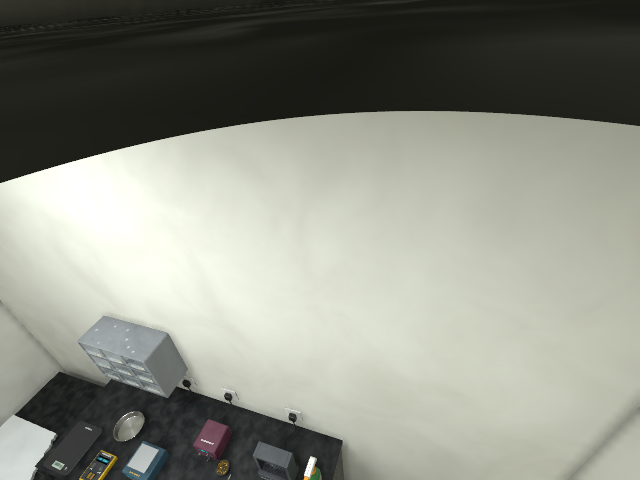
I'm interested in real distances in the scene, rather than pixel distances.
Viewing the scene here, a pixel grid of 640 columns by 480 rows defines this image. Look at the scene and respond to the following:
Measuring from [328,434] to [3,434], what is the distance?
2.021 m

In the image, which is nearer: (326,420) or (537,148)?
(537,148)

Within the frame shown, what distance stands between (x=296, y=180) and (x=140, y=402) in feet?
5.778

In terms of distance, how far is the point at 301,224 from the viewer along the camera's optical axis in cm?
89.1

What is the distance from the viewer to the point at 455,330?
939 mm

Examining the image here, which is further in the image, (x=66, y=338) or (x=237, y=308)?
(x=66, y=338)

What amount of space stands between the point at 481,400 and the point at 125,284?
1428 millimetres

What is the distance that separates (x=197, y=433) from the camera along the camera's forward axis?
1698 mm

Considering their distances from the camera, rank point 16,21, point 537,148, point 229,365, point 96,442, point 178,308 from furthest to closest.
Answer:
point 96,442 → point 229,365 → point 178,308 → point 16,21 → point 537,148

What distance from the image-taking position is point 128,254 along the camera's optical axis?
49.40 inches

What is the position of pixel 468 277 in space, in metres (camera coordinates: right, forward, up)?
(0.366, 0.818, -0.093)

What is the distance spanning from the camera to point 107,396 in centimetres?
190.1

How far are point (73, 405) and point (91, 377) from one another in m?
0.231

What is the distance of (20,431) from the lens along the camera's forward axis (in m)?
2.028

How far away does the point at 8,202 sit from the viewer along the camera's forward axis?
4.308 ft

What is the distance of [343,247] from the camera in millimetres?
891

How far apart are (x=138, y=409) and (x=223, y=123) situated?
2.265 meters

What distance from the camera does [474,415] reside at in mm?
1150

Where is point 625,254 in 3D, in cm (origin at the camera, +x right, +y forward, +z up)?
(61.1, 66.4, -2.9)

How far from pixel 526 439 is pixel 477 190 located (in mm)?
982

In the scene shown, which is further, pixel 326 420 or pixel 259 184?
pixel 326 420

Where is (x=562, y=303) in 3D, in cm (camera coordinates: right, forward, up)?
(56.7, 77.6, -14.9)

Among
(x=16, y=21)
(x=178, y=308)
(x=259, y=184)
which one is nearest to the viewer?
(x=259, y=184)
